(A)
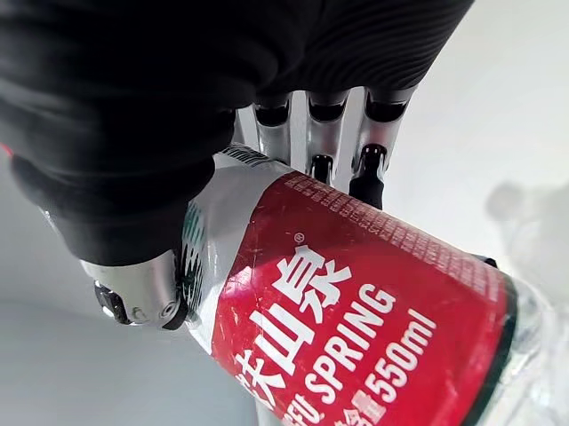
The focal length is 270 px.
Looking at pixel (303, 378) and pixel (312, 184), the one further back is pixel (312, 184).
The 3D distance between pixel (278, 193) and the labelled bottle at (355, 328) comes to 5 centimeters.
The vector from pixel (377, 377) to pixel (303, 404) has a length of 2 centimeters.
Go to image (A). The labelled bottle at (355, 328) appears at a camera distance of 7 centimeters.
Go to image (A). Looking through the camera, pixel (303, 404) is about 7 centimeters away.
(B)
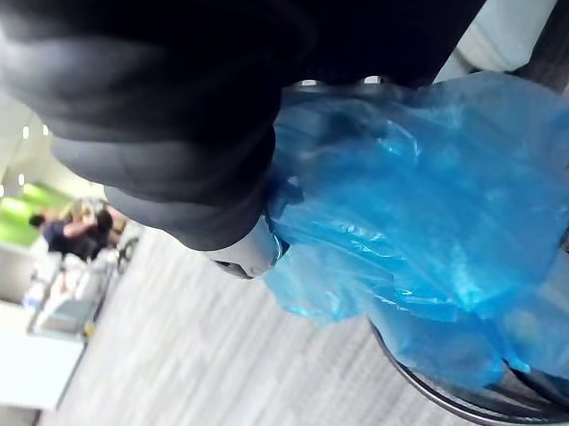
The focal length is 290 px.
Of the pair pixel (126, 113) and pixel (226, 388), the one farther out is pixel (226, 388).
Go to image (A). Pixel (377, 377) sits 6 centimeters from the camera.
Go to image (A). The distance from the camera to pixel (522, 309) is 7 centimeters.
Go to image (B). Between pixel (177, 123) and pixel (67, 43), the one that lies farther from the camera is pixel (67, 43).
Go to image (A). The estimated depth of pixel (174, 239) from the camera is 7 centimeters.
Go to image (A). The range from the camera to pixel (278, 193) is 9 centimeters.
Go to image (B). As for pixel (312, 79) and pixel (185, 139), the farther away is pixel (312, 79).
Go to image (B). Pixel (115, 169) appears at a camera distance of 8 centimeters.
